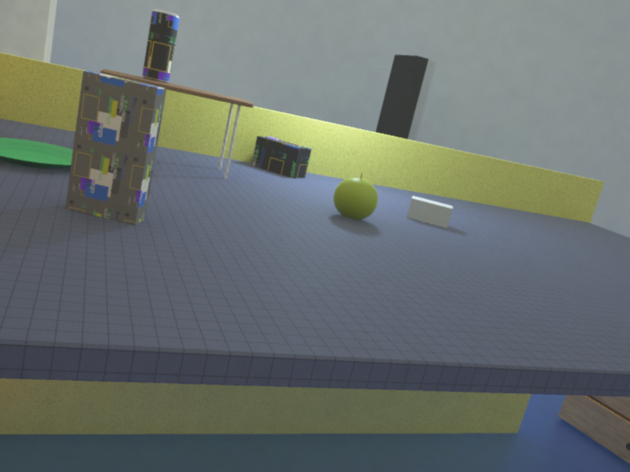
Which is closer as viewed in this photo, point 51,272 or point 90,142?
point 51,272

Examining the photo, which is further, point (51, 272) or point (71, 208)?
point (71, 208)

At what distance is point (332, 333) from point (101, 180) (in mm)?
372

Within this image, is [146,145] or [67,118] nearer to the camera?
[146,145]

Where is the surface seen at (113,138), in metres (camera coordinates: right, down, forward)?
(-0.246, -0.120, 0.728)

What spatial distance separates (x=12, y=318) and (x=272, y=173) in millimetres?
1017

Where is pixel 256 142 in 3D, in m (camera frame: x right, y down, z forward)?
(-0.144, -0.229, 1.464)

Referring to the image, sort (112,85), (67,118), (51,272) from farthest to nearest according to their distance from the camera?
(67,118), (112,85), (51,272)

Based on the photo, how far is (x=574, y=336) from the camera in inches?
28.38

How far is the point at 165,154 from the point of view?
1345 mm

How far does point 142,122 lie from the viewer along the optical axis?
0.722 m

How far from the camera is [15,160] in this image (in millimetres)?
912

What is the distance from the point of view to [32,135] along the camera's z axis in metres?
1.197

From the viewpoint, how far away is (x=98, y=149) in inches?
28.81

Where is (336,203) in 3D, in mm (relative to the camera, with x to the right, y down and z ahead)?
(40, -60, 1092)

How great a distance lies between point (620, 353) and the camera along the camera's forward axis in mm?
696

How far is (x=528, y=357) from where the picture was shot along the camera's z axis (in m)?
0.615

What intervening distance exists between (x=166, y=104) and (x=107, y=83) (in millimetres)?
723

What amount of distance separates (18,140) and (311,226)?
0.536 meters

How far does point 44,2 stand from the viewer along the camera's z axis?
8.300 ft

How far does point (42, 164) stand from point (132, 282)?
1.532 feet

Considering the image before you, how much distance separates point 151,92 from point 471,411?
170.9cm

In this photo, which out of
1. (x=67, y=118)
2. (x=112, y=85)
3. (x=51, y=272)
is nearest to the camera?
(x=51, y=272)
